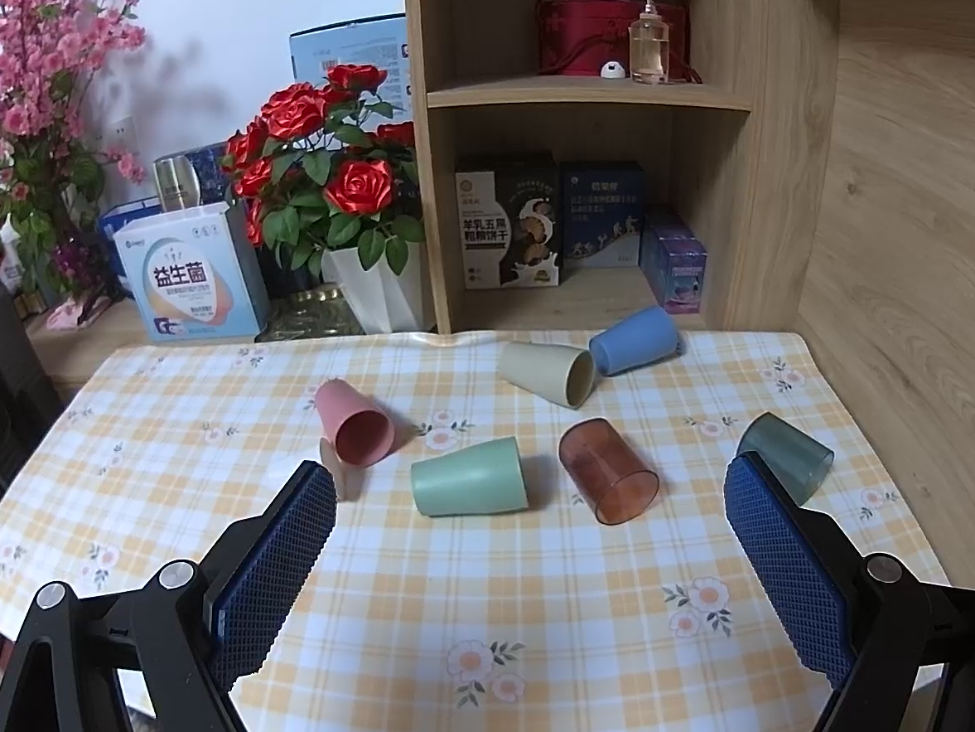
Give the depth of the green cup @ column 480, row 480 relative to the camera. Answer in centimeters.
approximately 45.5 cm
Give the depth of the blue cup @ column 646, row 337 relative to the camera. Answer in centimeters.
approximately 65.9 cm
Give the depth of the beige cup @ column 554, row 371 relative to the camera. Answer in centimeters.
approximately 59.4 cm
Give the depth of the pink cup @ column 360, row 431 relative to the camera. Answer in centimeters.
approximately 56.5 cm
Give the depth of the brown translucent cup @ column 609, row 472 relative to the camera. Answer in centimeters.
approximately 45.0 cm
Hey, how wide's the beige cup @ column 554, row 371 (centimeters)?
approximately 6.4 cm
